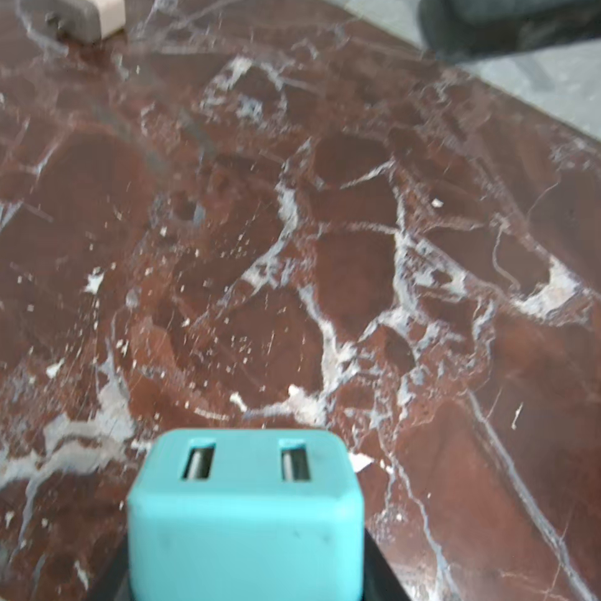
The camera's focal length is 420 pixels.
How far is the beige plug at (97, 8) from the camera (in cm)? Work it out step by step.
Physical span ~ 5.2 cm
Edge pixels: (56, 8), (124, 8)
Apparent span = 124 - 56 = 68 px
Distance = focal length * physical span / apparent span = 420 * 5.2 / 68 = 32.1 cm
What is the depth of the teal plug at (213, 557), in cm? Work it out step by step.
Physical span ~ 3.8 cm
Edge pixels: (129, 558), (362, 557)
Apparent span = sqrt((362 - 129)**2 + (558 - 557)**2) = 233 px
Distance = focal length * physical span / apparent span = 420 * 3.8 / 233 = 6.8 cm
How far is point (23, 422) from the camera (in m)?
0.188
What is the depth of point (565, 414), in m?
0.234
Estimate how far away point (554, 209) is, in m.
0.328
